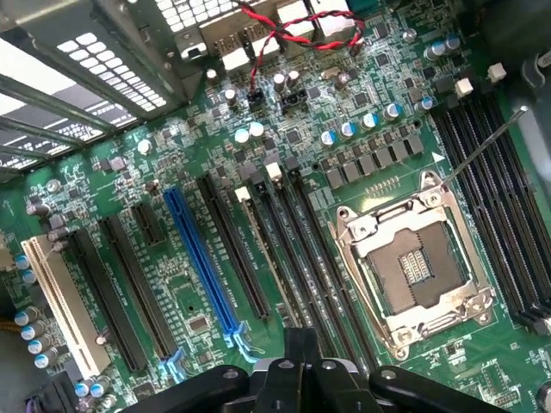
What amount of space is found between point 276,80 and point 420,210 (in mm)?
114

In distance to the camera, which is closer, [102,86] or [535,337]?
[102,86]

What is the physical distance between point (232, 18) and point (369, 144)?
102mm

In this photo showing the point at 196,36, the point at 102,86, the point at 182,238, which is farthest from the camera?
the point at 182,238

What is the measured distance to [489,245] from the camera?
0.202 meters

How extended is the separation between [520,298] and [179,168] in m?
0.225

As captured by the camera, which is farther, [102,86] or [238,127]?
[238,127]

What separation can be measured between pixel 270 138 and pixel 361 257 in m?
0.089

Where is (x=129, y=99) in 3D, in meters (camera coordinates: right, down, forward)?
(-0.070, -0.054, 0.162)

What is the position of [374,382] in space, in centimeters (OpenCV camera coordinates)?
(2.8, 4.9, 9.6)

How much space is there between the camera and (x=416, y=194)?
7.87 inches

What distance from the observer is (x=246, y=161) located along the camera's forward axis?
202 mm

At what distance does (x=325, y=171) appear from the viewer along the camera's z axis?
0.203 metres

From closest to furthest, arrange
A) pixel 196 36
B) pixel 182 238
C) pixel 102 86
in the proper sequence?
pixel 102 86 < pixel 196 36 < pixel 182 238

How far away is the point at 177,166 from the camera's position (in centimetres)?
20.2

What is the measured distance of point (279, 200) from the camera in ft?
0.662

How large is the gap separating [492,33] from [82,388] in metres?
0.318

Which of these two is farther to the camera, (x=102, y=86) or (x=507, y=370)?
(x=507, y=370)

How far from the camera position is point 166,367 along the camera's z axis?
191mm

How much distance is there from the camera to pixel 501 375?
211 mm

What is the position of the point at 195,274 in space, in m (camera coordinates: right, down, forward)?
(-0.048, 0.039, 0.204)

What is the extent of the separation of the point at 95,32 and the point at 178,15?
0.184 feet

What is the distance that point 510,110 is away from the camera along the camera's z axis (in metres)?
0.203
